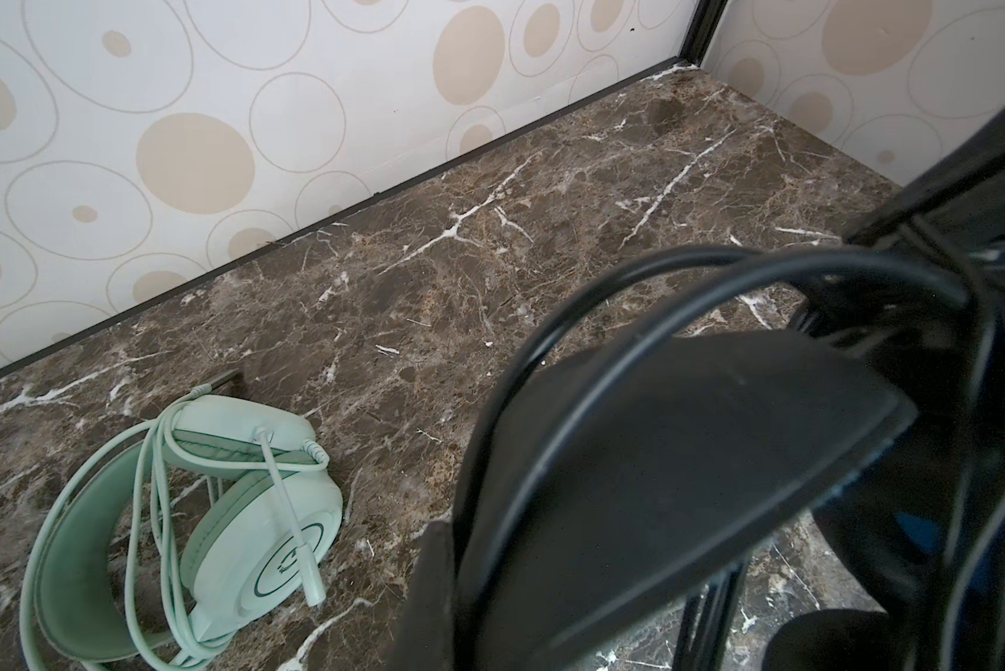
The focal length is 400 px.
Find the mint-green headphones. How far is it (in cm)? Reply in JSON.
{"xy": [263, 536], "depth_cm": 23.8}
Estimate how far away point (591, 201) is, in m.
0.495
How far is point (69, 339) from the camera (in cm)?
44.8
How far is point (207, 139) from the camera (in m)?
0.402
